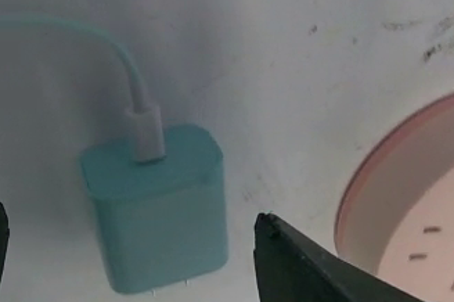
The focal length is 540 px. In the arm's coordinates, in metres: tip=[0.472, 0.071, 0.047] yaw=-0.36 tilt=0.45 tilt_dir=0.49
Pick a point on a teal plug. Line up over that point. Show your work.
Teal plug: at (161, 215)
Going straight down, the gripper lands at: (124, 208)
Offset right in the image ≈ 0.011 m
Offset up in the image ≈ -0.004 m
Image right, in the arm's axes = (cos(yaw), sin(yaw)) = (cos(-0.36), sin(-0.36)) = (0.936, -0.352)
Image up, in the arm's axes = (-sin(yaw), cos(yaw)) = (0.352, 0.936)
Move = offset right * image right + offset up * image up = 0.011 * (0.936, -0.352) + (-0.004) * (0.352, 0.936) = (0.009, -0.008) m
Goal = tip + move = (0.472, 0.071) + (0.009, -0.008) = (0.481, 0.063) m
Distance to move = sqrt(0.009^2 + (-0.008)^2) = 0.012 m
Lined up already (within 0.02 m)? 0.012 < 0.02, so yes
